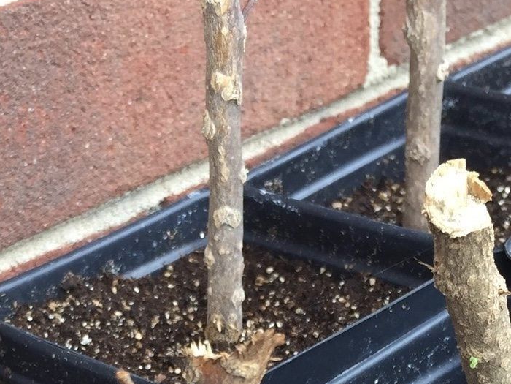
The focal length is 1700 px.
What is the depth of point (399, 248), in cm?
47.2
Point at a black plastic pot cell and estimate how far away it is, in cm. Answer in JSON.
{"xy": [190, 236], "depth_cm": 50.5}
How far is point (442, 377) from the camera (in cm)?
44.8
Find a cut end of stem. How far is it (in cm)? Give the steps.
Location: (457, 200)
Opposite edges: (445, 163), (466, 235)
Size in the image = √((466 - 445)² + (235 - 163)²) = 75 px
True size ≈ 1.4 cm
Distance = focal length × true size / size in the image = 1700 × 1.4 / 75 = 31.7 cm
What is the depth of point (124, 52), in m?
0.474
